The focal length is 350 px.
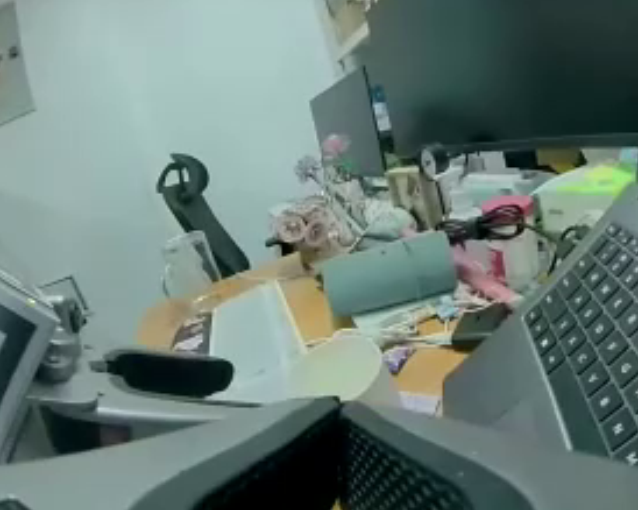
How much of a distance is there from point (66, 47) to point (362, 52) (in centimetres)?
145.5

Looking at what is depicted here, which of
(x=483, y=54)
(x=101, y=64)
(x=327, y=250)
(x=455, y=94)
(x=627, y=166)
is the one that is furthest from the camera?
(x=101, y=64)

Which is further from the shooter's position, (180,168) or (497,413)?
(180,168)

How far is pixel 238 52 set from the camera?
1.625 metres

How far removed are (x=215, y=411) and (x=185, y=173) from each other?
1210 mm

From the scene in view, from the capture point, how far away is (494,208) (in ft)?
1.350

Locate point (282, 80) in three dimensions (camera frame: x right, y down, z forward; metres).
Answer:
(-0.199, -0.919, 1.724)

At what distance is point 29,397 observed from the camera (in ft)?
0.378

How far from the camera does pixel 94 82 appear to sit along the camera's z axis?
1374mm

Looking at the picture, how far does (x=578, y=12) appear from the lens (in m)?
0.288

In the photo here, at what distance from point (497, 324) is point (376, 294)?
175 millimetres

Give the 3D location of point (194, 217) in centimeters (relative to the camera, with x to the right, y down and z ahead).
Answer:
(-41.3, -12.0, 113.1)

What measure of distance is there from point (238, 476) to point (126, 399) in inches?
3.76

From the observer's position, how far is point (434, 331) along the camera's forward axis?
0.428 meters

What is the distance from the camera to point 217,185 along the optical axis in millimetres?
1736

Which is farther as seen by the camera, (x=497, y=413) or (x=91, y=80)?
(x=91, y=80)

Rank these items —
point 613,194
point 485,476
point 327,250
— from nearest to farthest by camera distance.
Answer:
point 485,476, point 613,194, point 327,250

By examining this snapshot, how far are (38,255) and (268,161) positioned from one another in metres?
1.242

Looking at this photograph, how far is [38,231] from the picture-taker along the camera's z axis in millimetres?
1441

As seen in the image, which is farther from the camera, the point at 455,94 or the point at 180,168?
the point at 180,168

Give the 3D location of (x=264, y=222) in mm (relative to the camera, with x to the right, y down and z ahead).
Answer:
(-291, -171, 1845)

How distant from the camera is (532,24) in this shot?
1.161ft

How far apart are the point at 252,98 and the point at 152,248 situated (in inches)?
35.62
